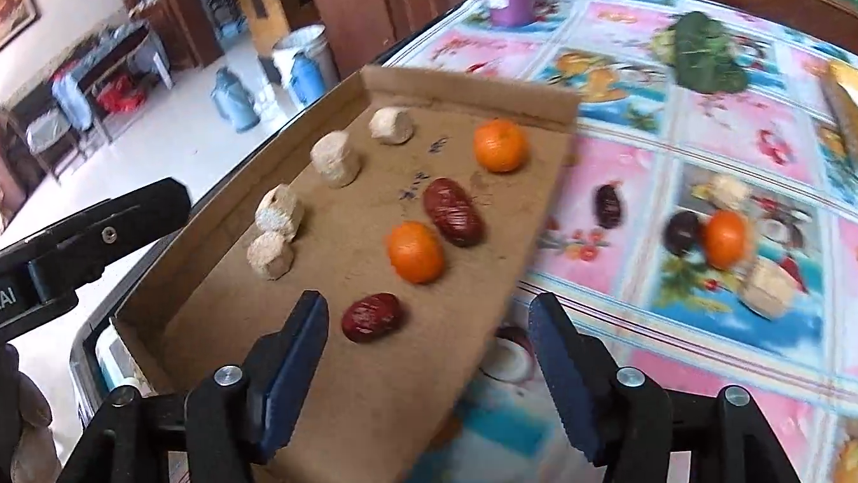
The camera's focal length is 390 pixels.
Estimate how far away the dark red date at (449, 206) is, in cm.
23.1
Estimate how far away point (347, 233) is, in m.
0.250
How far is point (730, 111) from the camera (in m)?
0.269
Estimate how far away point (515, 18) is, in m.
0.446
